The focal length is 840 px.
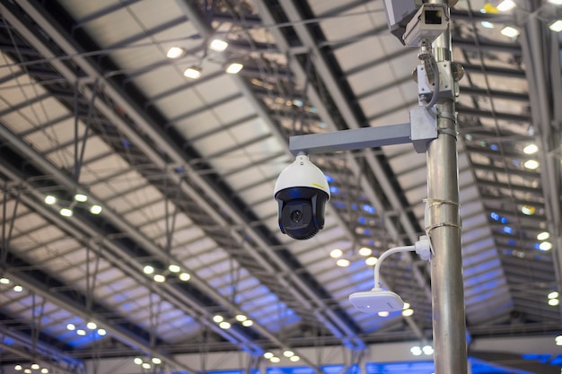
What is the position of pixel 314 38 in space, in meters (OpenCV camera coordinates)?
(0.86, -3.79, 21.42)

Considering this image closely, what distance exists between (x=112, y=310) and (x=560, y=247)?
22.9 metres

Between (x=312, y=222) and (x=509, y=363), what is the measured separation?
40.5 metres

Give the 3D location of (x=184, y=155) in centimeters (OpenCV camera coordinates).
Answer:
(-303, -99, 2645)

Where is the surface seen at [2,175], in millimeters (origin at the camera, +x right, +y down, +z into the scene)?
(-9464, -396, 28578)

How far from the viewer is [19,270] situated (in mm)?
34719

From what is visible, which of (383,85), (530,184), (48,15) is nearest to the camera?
(48,15)

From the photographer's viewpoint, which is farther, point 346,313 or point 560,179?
point 346,313

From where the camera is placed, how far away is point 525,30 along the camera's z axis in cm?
1972

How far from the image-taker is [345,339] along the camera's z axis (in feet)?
148

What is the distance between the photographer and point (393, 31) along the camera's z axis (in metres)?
4.83

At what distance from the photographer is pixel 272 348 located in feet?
153

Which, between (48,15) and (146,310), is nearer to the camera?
(48,15)

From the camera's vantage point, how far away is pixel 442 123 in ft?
15.1

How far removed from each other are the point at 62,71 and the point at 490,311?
2951 centimetres

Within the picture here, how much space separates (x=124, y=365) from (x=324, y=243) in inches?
712

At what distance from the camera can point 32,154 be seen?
24625 millimetres

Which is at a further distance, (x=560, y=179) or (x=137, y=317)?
(x=137, y=317)

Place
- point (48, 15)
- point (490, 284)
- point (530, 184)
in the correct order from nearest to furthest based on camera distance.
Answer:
point (48, 15), point (530, 184), point (490, 284)

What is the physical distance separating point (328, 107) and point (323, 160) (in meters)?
4.43

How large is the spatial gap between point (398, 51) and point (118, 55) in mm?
7569

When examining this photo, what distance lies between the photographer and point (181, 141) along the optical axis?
26578 millimetres

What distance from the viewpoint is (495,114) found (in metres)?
25.5
